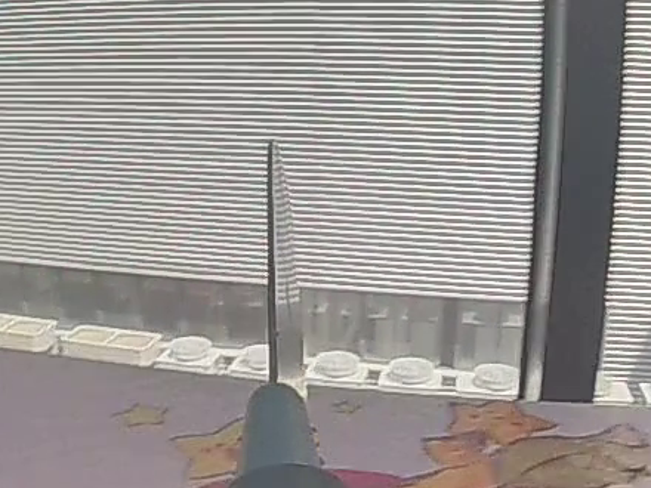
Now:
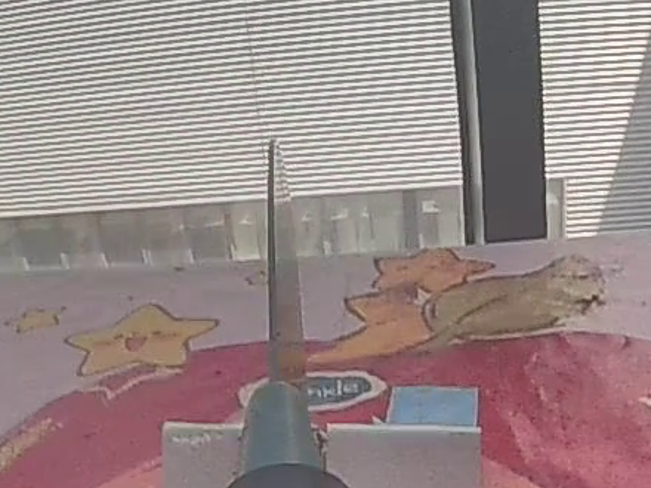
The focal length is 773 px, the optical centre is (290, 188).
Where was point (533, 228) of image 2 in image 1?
[587, 362]
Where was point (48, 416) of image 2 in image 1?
out of view
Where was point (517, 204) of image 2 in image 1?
[575, 333]
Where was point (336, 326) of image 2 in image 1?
[414, 464]
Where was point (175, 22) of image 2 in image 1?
[265, 102]
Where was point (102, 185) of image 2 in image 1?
[176, 244]
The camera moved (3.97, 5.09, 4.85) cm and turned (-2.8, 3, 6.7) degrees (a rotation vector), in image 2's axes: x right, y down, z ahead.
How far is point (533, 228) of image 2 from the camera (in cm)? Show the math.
Match in image 1: (587, 362)
Lens distortion: too large to triangulate
Depth: about 74.6 cm
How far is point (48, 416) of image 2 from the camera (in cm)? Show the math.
Match in image 1: out of view, so can't triangulate
Depth: about 34.6 cm
